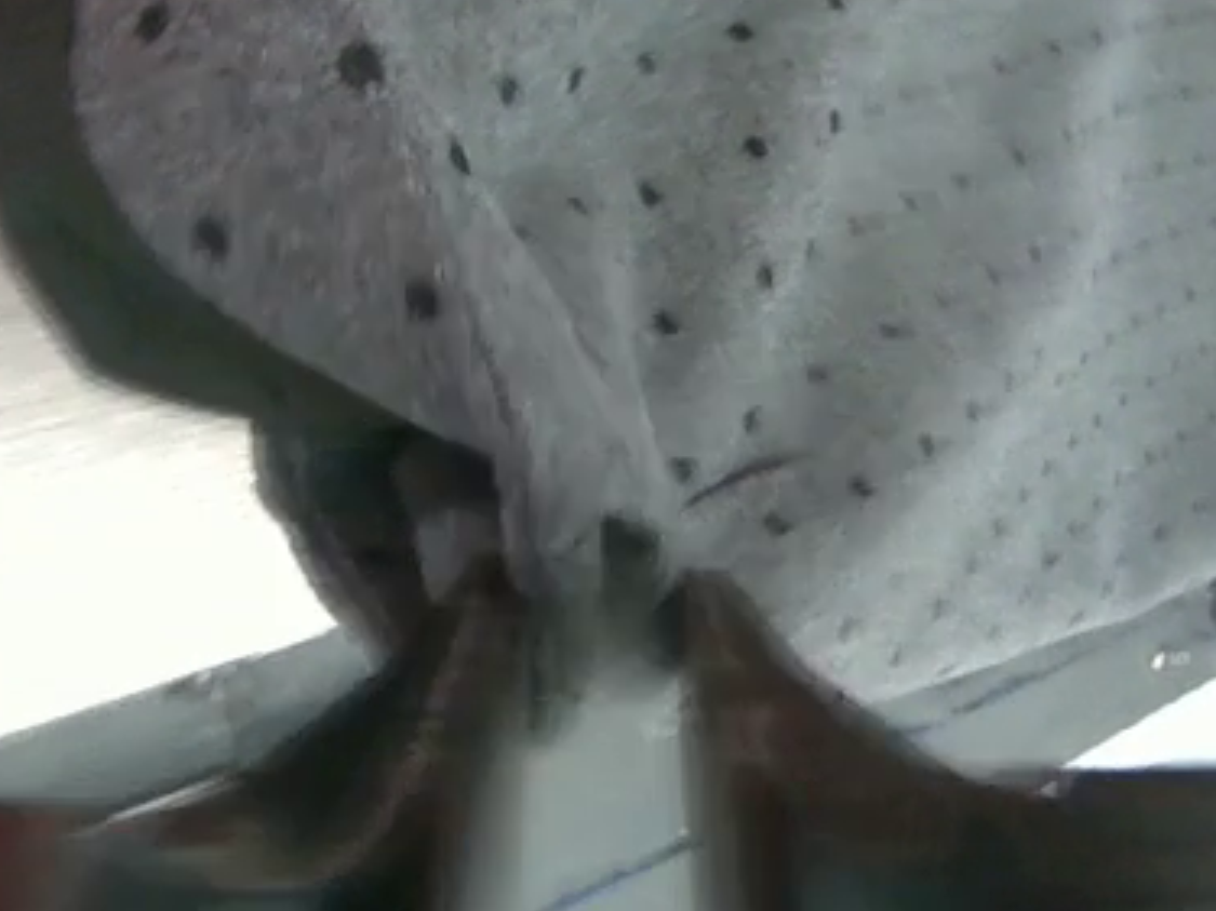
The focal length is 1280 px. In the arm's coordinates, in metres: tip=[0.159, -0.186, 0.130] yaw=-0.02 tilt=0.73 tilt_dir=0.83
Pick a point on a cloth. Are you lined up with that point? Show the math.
Cloth: pixel (724, 85)
Where the gripper would land if it went straight down: (600, 581)
Offset right in the image ≈ 0.087 m
Offset up in the image ≈ 0.044 m
Image right, in the arm's axes = (cos(yaw), sin(yaw)) = (cos(-0.02), sin(-0.02)) = (1.000, -0.020)
Image up, in the arm's axes = (-sin(yaw), cos(yaw)) = (0.020, 1.000)
Move = offset right × image right + offset up × image up = 0.087 × (1.000, -0.020) + 0.044 × (0.020, 1.000) = (0.088, 0.042) m
New position = tip + move = (0.159, -0.186) + (0.088, 0.042) = (0.247, -0.144) m
Length of the move = √(0.088² + 0.042²) = 0.098 m
Lined up (within 0.02 m)? 0.098 ≥ 0.02, so no
